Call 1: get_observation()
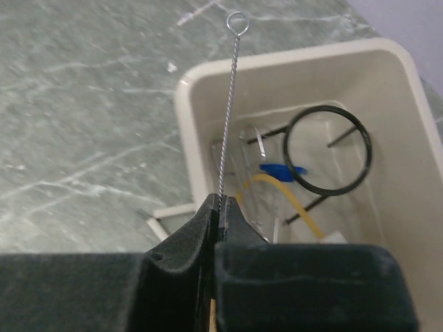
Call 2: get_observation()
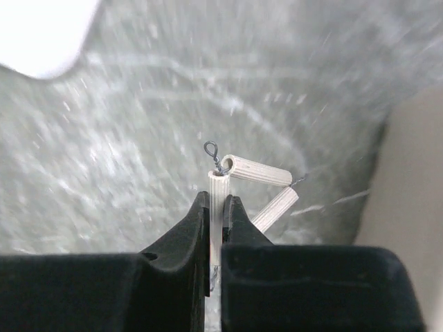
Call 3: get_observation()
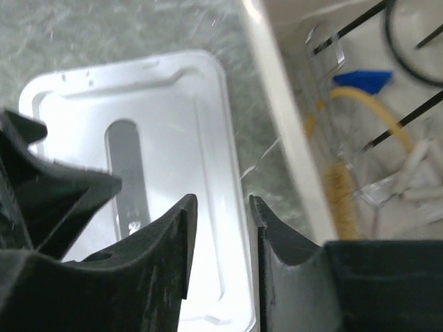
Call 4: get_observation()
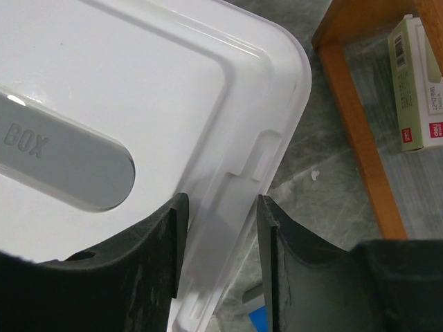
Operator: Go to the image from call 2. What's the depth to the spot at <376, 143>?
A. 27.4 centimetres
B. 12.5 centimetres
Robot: A
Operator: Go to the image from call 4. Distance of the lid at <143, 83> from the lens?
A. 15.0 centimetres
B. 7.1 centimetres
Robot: A
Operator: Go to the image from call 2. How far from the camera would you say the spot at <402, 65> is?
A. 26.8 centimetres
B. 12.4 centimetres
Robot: A
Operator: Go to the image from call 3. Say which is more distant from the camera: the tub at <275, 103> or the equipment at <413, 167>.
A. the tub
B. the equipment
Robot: B
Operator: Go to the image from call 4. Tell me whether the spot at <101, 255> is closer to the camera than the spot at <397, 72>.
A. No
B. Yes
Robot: B
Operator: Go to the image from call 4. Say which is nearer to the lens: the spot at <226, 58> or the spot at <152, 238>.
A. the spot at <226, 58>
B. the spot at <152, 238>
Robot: B
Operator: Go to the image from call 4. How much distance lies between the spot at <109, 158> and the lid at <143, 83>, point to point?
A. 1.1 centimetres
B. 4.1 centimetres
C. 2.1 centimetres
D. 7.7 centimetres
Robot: B
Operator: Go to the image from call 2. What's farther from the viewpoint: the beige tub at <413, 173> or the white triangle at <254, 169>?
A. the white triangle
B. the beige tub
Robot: B
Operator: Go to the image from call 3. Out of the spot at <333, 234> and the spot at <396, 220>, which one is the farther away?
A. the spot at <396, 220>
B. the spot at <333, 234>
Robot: A
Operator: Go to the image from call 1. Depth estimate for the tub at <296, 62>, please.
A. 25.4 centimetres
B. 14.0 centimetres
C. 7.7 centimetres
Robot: A
